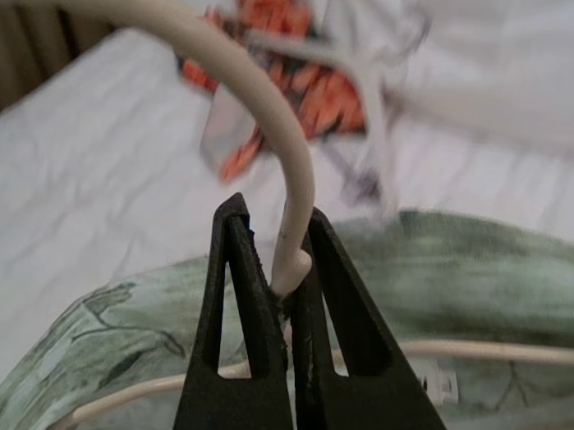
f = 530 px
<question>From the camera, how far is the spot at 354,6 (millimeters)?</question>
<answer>The distance between the lens and the spot at 354,6 is 875 mm.</answer>
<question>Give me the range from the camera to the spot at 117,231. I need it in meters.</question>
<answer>The spot at 117,231 has a depth from the camera of 0.716 m.</answer>
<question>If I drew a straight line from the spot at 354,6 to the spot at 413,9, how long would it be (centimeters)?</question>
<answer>distance from the spot at 354,6 to the spot at 413,9 is roughly 10.3 cm</answer>
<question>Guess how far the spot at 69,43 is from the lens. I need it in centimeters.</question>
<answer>The camera is separated from the spot at 69,43 by 163.9 cm.</answer>
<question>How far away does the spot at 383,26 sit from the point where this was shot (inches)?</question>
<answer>The camera sees the spot at 383,26 at a depth of 33.0 in.</answer>
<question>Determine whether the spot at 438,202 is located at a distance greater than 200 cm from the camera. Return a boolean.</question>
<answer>false</answer>
